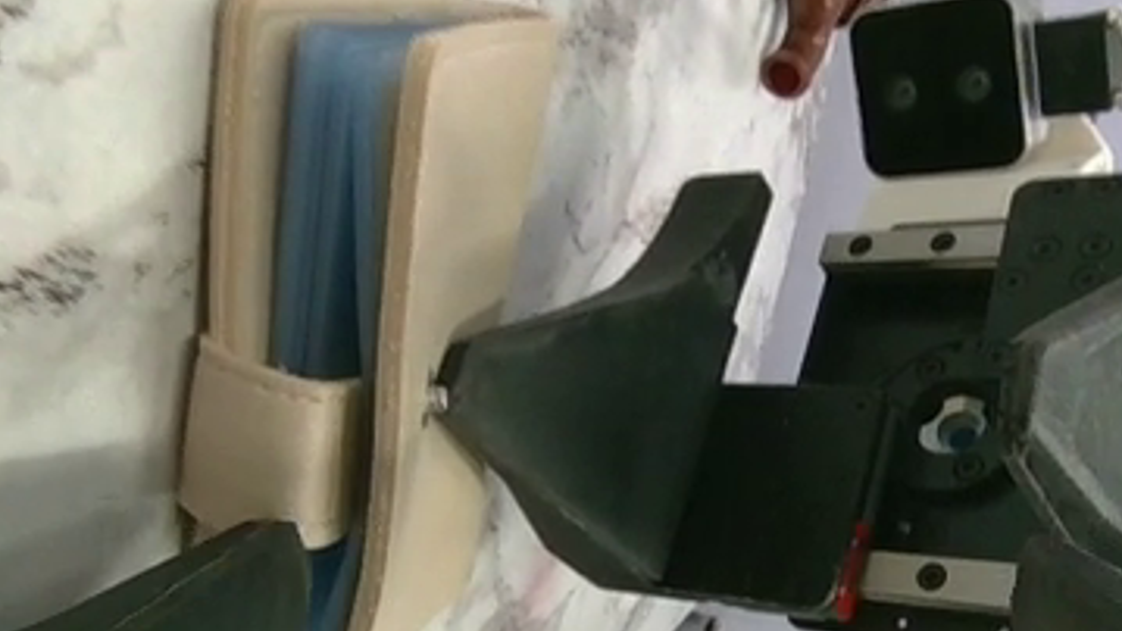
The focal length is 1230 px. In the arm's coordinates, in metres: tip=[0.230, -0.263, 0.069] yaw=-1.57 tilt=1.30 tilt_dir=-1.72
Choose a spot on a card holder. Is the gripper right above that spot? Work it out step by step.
Card holder: at (364, 229)
Where the gripper would land: (344, 493)
Gap right in the picture ≈ 0.027 m
Gap up in the picture ≈ 0.018 m
Picture right, in the arm's axes = (cos(yaw), sin(yaw)) = (cos(-1.57), sin(-1.57)) = (0.001, -1.000)
Picture up, in the arm's axes = (-sin(yaw), cos(yaw)) = (1.000, 0.001)
Move = gap right · picture right + gap up · picture up = 0.027 · (0.001, -1.000) + 0.018 · (1.000, 0.001) = (0.018, -0.027) m
Goal = tip + move = (0.230, -0.263) + (0.018, -0.027) = (0.248, -0.290) m
Distance to move = √(0.018² + (-0.027)²) = 0.032 m
Lined up (within 0.02 m)? 0.032 ≥ 0.02, so no
